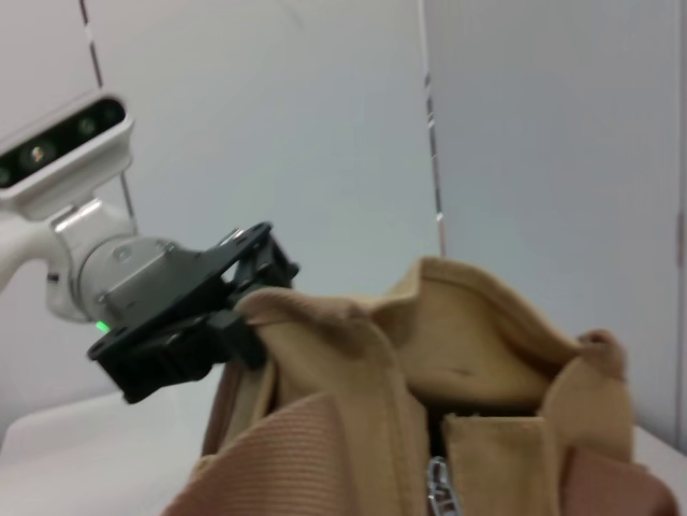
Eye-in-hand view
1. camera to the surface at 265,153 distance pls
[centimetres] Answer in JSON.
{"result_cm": 80.7}
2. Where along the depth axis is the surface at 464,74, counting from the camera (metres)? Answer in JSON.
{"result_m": 0.798}
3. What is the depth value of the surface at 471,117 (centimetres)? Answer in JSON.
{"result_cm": 80.6}
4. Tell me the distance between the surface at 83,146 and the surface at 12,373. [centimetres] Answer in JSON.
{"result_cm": 52.3}
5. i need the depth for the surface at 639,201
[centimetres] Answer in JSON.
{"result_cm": 58.1}
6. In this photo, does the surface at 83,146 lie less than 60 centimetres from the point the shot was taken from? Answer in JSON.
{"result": true}
